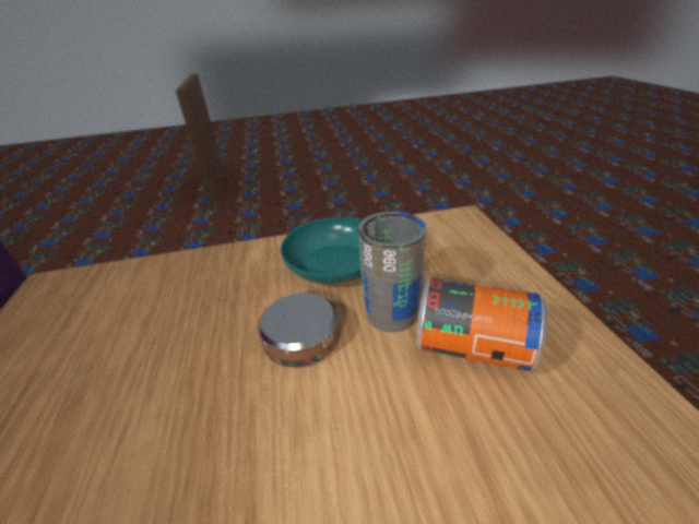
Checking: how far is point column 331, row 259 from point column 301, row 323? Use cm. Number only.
16.2
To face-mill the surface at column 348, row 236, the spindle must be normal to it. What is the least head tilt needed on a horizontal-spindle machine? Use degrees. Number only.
50
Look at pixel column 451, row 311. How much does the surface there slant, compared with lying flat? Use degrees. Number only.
38
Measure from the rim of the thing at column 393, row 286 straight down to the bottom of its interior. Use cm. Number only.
11.1
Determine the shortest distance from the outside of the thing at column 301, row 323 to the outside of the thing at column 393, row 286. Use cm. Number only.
3.4
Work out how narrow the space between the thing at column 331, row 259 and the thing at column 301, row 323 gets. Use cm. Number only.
2.8
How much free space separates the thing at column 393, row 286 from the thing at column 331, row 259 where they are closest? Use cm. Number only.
2.0
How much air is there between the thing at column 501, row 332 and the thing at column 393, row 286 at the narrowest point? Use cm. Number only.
0.6
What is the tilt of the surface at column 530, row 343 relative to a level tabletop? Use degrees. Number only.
63
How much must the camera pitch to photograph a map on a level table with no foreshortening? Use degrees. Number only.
55
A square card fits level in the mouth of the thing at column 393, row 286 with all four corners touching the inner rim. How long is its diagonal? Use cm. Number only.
5.9
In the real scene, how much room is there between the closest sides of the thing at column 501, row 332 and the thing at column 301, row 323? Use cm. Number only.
8.4
